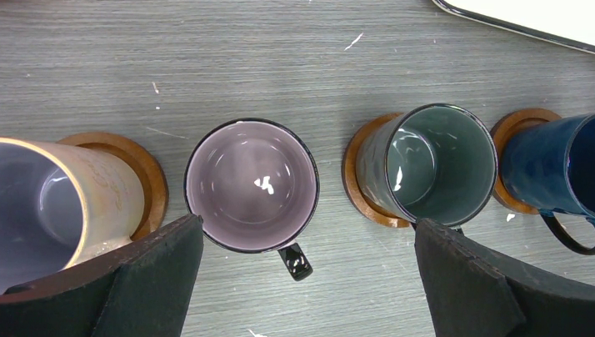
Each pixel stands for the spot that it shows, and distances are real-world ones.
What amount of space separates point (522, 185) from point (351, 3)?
23.5cm

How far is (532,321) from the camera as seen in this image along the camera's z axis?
0.067m

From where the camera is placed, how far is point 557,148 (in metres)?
0.279

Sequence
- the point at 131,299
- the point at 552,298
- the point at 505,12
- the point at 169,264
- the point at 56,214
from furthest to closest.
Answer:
the point at 505,12 > the point at 56,214 > the point at 169,264 > the point at 131,299 > the point at 552,298

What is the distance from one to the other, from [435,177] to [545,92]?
162mm

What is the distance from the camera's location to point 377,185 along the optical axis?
0.271 meters

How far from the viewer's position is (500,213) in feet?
1.185

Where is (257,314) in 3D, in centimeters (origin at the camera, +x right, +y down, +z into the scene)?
(-3.6, 13.4, 32.9)

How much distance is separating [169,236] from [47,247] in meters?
0.232

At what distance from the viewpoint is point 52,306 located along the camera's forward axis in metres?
0.065

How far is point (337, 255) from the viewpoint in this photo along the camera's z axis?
339mm

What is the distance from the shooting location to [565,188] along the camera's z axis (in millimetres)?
276

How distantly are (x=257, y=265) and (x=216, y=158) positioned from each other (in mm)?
105

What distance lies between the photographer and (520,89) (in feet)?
1.200

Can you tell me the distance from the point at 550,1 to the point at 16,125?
52.1cm

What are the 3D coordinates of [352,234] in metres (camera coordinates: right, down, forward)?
(0.053, 0.063, 0.341)

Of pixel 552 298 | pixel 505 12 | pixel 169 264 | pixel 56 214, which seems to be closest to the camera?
pixel 552 298

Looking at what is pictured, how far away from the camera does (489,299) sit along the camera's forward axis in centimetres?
8.4

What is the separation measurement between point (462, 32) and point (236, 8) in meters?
0.224

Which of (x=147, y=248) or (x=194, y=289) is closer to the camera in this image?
(x=147, y=248)

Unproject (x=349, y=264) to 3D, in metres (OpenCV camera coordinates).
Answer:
(0.050, 0.091, 0.340)

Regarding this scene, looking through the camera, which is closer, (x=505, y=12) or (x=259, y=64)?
(x=259, y=64)

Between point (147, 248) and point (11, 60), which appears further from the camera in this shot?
point (11, 60)
